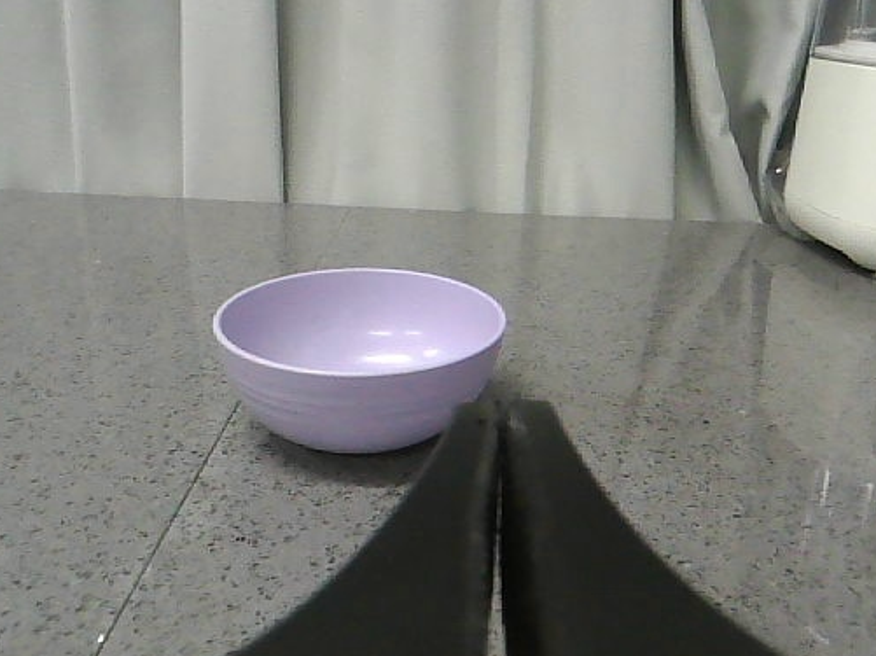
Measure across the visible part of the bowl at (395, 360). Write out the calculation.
Real span: about 11.5 cm
Endpoints: (222, 360), (493, 360)
Span in the image = 493 - 222 = 271 px
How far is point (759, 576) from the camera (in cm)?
33.2
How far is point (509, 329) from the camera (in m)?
0.557
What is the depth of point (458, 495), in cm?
9.0
